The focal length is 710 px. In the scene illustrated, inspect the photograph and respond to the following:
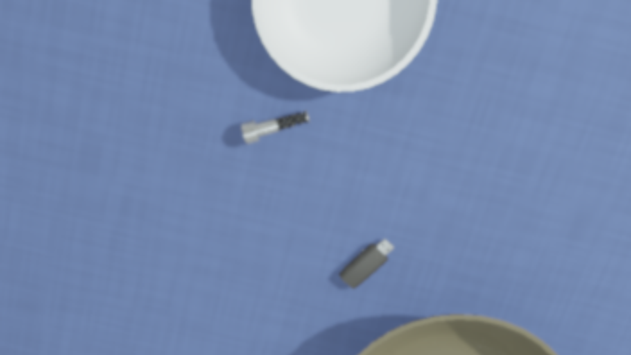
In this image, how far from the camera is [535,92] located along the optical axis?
388 mm

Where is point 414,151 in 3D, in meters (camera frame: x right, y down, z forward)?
(0.055, -0.014, 0.396)

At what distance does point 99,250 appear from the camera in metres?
0.411

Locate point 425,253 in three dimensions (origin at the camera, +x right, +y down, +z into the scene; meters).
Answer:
(0.064, 0.045, 0.415)

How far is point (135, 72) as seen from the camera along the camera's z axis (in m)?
0.380

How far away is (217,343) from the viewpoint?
0.431 meters

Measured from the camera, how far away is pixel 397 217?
408 mm

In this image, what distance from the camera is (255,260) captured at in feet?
1.361

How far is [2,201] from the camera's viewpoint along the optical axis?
401mm

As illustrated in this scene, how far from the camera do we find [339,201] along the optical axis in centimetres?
40.4

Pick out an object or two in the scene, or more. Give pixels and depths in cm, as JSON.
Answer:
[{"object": "bolt", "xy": [271, 126], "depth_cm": 38.0}, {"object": "plug", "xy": [366, 264], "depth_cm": 40.8}]
